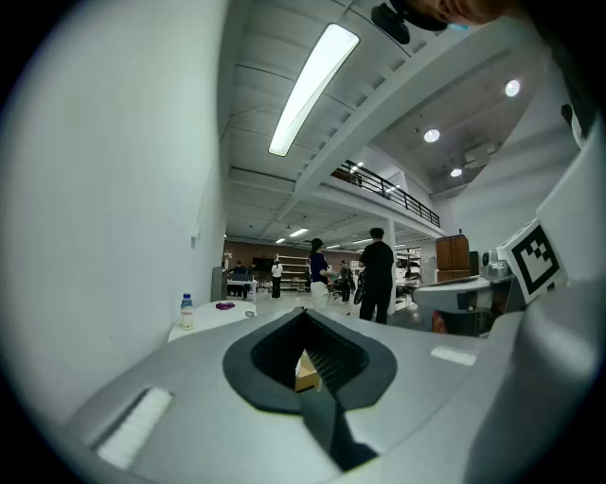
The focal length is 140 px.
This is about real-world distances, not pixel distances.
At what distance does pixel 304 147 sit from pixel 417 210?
5.106m

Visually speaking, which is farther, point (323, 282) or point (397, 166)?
point (397, 166)

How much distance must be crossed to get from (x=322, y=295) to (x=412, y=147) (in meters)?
6.055

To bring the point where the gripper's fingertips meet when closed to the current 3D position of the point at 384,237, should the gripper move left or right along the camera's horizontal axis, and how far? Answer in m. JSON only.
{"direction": "right", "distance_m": 2.116}

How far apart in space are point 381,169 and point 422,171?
7.878 feet

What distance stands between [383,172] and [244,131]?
564.4cm

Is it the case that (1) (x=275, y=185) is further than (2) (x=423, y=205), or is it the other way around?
(2) (x=423, y=205)

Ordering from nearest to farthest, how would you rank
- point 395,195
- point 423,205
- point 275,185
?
1. point 275,185
2. point 395,195
3. point 423,205

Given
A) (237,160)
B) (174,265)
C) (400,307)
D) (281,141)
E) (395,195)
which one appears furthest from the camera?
(395,195)

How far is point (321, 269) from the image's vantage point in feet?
6.573

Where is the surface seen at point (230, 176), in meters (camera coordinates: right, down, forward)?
(-1.124, -0.978, 2.009)

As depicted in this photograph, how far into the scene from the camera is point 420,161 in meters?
4.477

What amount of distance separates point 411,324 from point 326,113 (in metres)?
3.696

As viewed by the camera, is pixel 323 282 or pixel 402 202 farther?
pixel 402 202

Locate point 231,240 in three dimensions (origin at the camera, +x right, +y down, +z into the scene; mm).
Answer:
(-2880, 112, 5484)

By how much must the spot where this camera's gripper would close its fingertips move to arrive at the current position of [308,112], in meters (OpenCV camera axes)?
(0.040, -0.988, 0.737)

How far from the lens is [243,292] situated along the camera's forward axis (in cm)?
481.1

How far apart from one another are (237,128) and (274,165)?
0.804 meters

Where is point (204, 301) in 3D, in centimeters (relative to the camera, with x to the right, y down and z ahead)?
(-108.7, 71.5, 134.1)

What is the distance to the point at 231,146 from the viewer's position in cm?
157.9

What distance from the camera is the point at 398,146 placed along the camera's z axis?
4.233 meters

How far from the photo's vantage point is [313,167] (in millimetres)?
1785

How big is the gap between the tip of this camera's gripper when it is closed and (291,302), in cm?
534.3

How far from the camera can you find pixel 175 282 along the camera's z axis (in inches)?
25.30

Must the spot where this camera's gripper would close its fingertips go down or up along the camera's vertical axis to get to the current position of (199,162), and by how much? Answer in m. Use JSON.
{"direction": "up", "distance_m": 0.562}

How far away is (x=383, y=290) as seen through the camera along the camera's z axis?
6.759 feet

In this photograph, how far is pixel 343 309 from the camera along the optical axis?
3.979 m
